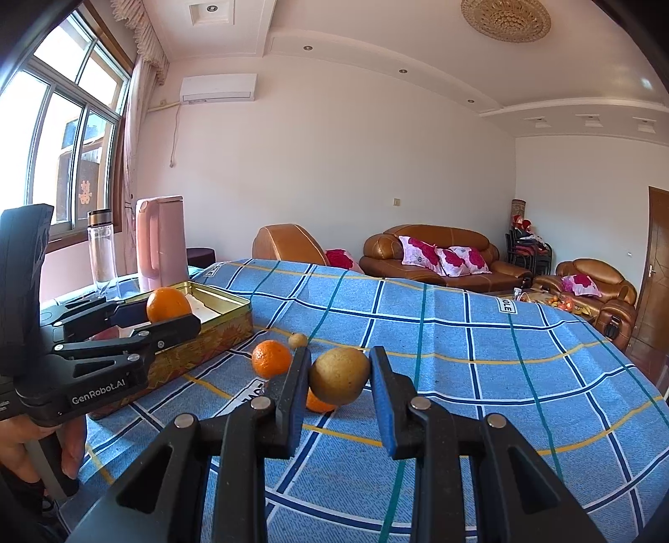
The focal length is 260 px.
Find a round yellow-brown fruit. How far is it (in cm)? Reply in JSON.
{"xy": [339, 375], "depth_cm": 10.2}
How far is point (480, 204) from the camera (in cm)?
330.5
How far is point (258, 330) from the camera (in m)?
0.385
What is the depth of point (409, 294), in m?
0.429
